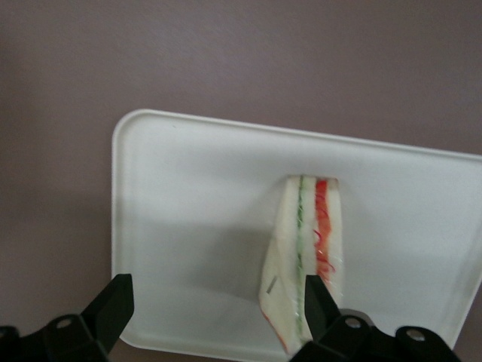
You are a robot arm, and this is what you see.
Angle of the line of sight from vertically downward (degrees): 15
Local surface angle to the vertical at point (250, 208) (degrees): 90
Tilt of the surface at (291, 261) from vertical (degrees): 56
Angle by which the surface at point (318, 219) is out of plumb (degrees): 52
